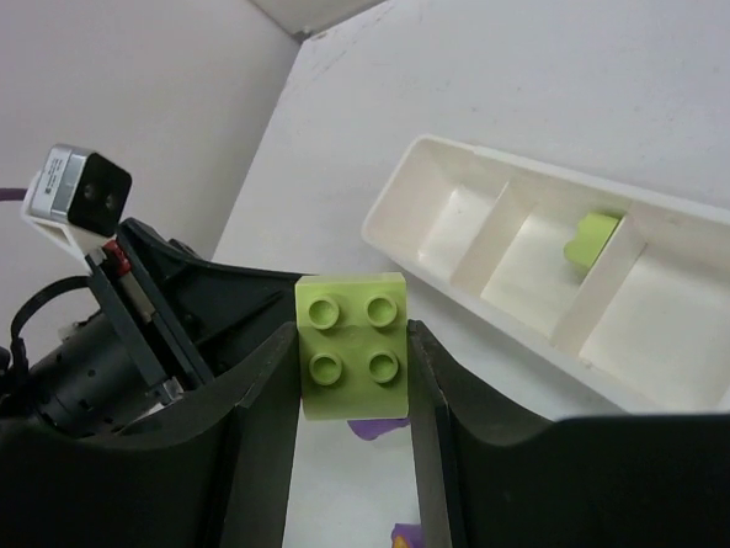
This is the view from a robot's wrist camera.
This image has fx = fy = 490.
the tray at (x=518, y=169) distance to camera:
30.3 centimetres.
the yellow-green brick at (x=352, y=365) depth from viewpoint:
13.9 centimetres.
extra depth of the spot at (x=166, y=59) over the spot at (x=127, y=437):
67.2 centimetres.
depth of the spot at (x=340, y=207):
53.5 centimetres.
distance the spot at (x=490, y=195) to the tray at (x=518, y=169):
8.2 centimetres.
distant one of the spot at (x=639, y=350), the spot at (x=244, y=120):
The spot at (x=244, y=120).
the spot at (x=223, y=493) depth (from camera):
6.8 centimetres.
